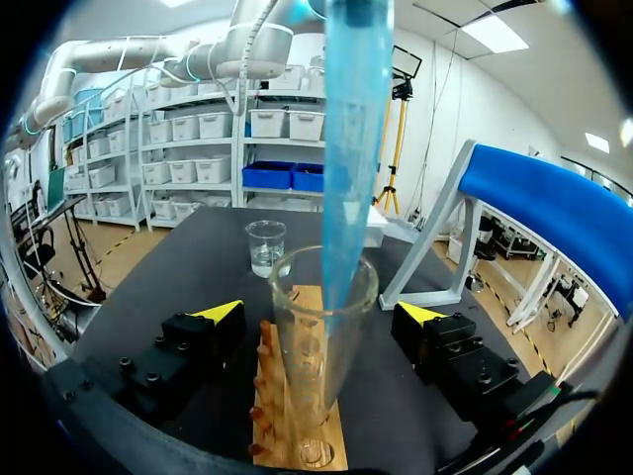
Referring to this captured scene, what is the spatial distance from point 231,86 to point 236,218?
1.68 m

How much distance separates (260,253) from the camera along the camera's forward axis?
0.32 metres

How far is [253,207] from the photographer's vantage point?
1930mm

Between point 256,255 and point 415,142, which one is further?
point 415,142

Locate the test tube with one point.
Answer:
[316,395]

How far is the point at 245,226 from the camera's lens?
1.713 feet

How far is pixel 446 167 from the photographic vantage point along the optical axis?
225.6 cm

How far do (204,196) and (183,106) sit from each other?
3.410ft

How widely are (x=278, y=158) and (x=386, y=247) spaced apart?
1934 mm

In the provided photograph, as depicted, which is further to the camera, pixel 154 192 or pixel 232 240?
pixel 154 192

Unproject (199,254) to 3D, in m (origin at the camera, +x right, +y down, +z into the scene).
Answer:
(-0.250, 0.048, 0.376)

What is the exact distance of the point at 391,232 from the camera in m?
0.49

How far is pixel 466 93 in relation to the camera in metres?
1.80

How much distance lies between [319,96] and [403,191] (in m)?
1.50

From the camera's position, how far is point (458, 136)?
2.07 m

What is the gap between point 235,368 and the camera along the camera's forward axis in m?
0.19

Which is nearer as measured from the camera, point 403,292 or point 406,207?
point 403,292

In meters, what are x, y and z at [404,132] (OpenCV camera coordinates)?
(0.945, -1.125, 2.046)
